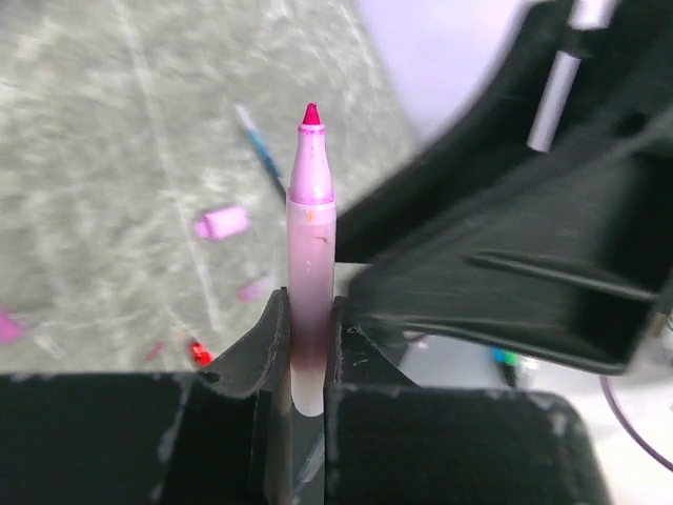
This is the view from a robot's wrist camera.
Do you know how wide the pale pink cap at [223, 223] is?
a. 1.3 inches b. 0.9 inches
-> b
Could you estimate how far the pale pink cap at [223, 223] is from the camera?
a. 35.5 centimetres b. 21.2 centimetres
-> a
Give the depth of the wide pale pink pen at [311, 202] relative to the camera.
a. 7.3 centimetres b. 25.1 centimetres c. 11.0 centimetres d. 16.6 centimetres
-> c
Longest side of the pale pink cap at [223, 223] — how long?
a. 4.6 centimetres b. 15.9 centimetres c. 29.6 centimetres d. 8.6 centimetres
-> a
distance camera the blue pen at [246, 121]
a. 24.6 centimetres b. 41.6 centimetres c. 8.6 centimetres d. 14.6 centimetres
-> b
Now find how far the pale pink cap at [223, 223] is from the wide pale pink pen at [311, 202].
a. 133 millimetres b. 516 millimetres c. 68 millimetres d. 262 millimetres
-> d
